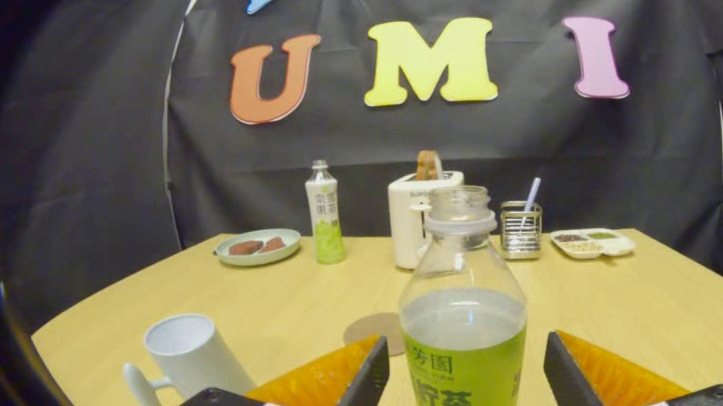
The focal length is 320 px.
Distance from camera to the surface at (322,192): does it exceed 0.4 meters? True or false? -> True.
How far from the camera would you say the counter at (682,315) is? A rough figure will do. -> 0.20 meters.
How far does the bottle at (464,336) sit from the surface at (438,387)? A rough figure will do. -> 0.04 meters.
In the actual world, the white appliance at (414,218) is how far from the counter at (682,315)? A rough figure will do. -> 0.41 meters.
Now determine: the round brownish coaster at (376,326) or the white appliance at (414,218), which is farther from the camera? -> The white appliance.
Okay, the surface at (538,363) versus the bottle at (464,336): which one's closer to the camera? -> The bottle at (464,336).
